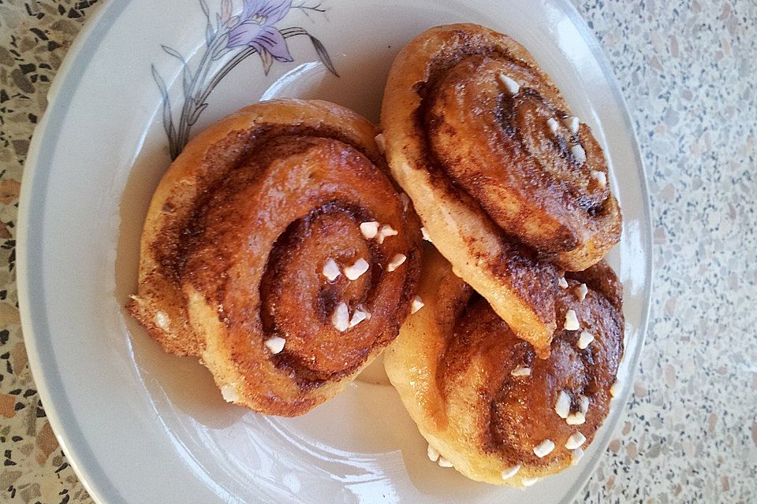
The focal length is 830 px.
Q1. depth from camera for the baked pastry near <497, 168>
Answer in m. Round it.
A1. About 0.23 meters

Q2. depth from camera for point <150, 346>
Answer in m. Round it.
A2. About 0.22 meters

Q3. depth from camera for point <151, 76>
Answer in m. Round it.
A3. About 0.22 meters

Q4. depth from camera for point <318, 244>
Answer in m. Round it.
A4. About 0.22 meters

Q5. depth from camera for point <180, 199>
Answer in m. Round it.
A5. About 0.21 meters

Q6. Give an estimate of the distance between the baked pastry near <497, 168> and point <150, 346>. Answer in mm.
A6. About 104 millimeters

